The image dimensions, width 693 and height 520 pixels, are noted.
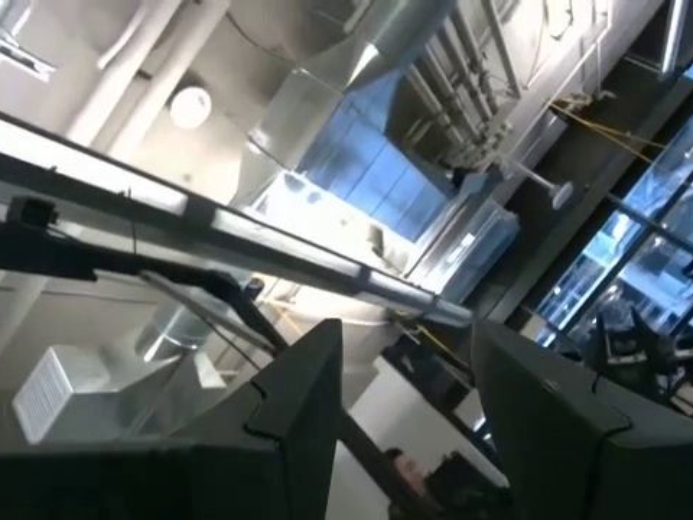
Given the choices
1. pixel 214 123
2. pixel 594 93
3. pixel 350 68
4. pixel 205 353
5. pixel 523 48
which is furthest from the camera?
pixel 594 93

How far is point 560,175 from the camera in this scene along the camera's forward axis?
470.6 centimetres

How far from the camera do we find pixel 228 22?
1952 millimetres

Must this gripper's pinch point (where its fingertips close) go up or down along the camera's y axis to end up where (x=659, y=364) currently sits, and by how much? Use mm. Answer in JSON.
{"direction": "down", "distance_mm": 104}

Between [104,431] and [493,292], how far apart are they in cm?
371.2

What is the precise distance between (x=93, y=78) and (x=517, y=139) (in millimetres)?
3637

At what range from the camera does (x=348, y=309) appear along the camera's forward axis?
4314 millimetres

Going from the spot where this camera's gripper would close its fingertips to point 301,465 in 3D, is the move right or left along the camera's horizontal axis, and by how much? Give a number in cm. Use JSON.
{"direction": "left", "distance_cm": 2.3}

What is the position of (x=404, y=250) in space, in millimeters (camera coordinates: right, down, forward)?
(478, -77, 3782)

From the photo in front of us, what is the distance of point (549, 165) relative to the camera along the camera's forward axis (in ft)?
15.71

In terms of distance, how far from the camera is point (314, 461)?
0.242ft

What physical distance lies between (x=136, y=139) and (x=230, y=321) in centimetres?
125.1

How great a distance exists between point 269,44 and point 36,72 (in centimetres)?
93.6

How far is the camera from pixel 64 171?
122.3 centimetres

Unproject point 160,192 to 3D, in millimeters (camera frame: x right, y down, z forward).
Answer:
(-562, -205, 1465)

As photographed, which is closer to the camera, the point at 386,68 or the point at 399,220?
the point at 386,68

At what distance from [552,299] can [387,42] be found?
3.40m

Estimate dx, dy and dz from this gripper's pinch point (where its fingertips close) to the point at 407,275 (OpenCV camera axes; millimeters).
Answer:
(505, 108, 3834)

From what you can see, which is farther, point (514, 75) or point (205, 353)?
point (514, 75)

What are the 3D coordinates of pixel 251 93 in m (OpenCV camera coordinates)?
(-0.438, -0.781, 2.223)

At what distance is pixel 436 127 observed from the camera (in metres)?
3.43

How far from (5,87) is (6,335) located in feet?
3.77

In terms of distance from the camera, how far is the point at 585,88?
15.113 ft

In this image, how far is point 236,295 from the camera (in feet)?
3.52

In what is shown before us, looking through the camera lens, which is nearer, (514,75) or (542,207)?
(514,75)

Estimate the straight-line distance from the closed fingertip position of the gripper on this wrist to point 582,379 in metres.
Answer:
0.04

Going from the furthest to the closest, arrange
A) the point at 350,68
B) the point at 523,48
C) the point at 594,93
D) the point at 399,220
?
the point at 594,93, the point at 523,48, the point at 399,220, the point at 350,68
